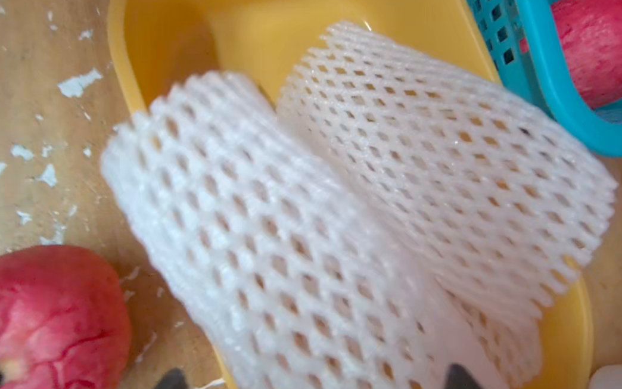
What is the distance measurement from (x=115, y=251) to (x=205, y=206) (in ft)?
0.32

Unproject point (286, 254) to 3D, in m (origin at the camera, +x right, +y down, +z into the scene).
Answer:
(-0.007, 0.016, 0.120)

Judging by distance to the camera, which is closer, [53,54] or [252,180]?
[252,180]

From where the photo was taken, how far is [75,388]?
0.13 m

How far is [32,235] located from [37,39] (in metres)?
0.09

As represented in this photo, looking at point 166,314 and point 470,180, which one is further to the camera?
point 166,314

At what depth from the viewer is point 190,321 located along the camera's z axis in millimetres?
203

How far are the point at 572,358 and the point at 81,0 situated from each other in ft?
0.96

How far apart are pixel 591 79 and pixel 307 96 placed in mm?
181

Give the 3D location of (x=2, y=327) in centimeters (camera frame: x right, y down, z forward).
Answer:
(-9.2, 3.6, 12.4)

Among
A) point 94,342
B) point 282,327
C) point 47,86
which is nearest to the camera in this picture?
point 282,327

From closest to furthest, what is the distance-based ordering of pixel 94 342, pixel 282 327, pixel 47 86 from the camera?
pixel 282 327, pixel 94 342, pixel 47 86

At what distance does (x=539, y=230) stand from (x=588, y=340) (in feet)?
0.28

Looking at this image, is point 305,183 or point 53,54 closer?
point 305,183

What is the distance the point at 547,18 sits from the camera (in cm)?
15.5

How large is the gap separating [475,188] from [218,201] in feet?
0.30

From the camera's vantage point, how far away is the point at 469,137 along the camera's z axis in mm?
153

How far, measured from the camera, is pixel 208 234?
0.400 ft

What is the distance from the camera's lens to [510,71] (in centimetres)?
18.7

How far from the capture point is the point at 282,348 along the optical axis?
0.385 ft

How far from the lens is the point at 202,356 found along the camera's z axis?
202 mm

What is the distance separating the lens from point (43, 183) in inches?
7.47

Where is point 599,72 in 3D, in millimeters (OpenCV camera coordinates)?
(172, -68, 232)
